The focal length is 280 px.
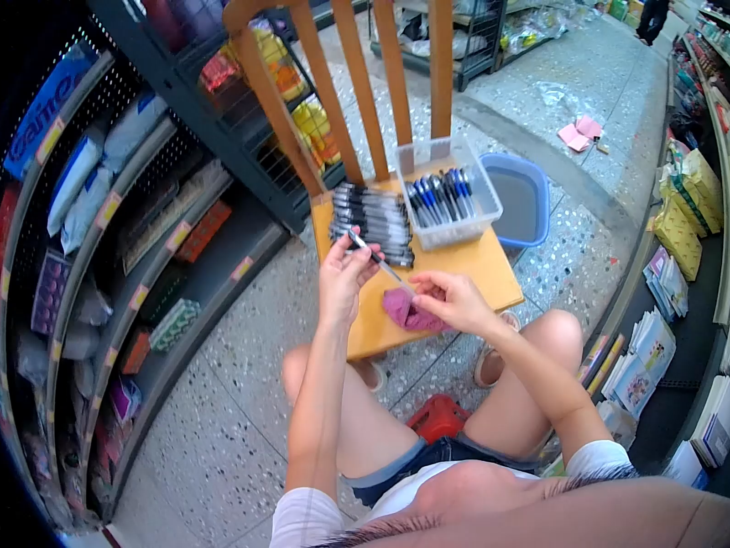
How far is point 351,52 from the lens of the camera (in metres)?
0.347

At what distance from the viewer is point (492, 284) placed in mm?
516

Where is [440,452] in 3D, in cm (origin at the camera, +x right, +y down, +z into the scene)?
(13.7, 35.1, 45.3)

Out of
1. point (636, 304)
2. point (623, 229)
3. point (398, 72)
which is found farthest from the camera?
point (623, 229)

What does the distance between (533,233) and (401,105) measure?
2.191ft

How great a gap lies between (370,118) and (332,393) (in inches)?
18.00

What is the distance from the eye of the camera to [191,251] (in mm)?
899

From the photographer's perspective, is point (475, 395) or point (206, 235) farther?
point (206, 235)

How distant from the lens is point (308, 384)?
36.5cm

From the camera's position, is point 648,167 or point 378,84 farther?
point 648,167

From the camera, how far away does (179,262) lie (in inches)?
36.27

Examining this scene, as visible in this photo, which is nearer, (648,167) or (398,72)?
(398,72)

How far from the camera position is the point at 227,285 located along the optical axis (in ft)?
2.962

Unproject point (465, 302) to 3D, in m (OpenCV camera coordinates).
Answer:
(0.131, 0.037, 0.350)

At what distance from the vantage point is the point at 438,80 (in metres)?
0.415

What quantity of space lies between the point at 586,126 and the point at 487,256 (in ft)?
3.880

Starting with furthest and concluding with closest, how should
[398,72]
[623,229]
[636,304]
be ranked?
[623,229] → [636,304] → [398,72]

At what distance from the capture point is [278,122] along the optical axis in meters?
0.435

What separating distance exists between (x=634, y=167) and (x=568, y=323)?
126.6 cm

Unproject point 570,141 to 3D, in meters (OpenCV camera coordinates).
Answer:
(0.924, -0.629, 0.928)

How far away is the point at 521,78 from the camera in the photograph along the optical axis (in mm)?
1117

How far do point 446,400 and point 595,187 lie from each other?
3.548ft

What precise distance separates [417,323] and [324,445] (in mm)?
249
